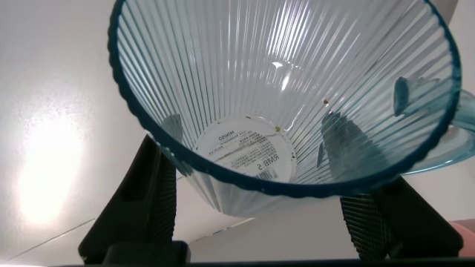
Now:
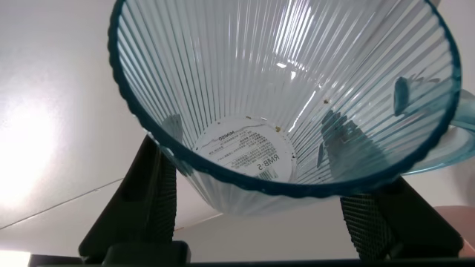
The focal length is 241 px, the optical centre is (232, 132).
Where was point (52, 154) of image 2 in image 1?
[76, 178]
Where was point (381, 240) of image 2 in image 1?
on the gripper
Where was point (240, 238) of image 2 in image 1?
[263, 246]
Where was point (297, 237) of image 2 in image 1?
[322, 244]
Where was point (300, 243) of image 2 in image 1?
[325, 250]
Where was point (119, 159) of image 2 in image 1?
hidden
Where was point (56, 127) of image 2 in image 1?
[78, 153]
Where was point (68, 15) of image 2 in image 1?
[80, 53]
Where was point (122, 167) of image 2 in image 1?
hidden
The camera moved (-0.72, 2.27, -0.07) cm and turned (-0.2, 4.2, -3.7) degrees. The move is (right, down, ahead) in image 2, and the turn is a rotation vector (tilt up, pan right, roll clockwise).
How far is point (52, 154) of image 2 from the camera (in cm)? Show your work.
Same point in image 1: (76, 178)
Lens distortion: small
Corrected for the turn = (76, 178) rotated by (0.2, -4.2, 3.7) degrees = (47, 168)
Shift in y = 168 - 154 = 14 px
Pixels from centre = 168 - 132 = 36 px
Depth = (focal length × move down - pixels from centre × move ahead) / shift = (241 × 2.27 - 36 × (-0.07)) / 14 = (547.07 - (-2.52)) / 14 = 549.59 / 14 = 39.3 cm
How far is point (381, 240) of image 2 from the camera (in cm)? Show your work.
Same point in image 1: it moves with the camera, so can't triangulate
Estimated depth ≈ 7.4 cm
